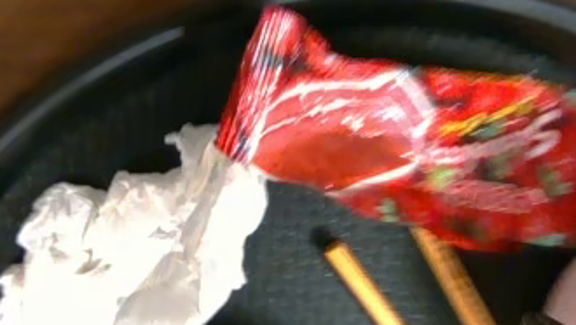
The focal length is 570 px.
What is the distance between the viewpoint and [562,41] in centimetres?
19.3

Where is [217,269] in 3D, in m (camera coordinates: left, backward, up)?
(0.022, -0.172, -0.032)

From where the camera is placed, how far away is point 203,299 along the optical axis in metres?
0.172

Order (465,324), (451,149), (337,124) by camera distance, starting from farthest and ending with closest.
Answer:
(465,324) → (451,149) → (337,124)

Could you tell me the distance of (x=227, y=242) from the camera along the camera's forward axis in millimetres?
163

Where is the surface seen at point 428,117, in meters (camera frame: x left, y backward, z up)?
(-0.043, -0.180, 0.014)

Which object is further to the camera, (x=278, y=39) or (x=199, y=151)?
(x=199, y=151)

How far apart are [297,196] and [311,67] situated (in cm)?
5.5

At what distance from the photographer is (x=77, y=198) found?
17.3cm

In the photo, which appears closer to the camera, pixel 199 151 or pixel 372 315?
pixel 199 151

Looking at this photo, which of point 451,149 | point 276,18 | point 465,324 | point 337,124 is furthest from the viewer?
point 465,324

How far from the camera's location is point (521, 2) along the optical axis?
0.183 m

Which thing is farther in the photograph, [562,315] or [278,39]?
[562,315]

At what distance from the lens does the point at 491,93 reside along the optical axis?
189 mm

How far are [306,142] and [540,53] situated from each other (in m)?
0.094

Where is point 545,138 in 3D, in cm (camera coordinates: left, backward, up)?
(-8.7, -20.0, 0.8)

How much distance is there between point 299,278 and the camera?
0.196 metres

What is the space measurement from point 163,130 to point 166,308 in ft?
0.184

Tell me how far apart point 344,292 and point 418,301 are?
0.027m

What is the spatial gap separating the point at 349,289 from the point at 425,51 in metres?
0.085

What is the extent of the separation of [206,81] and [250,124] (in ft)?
0.124

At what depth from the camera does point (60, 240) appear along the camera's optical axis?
0.559ft

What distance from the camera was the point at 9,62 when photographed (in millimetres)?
178
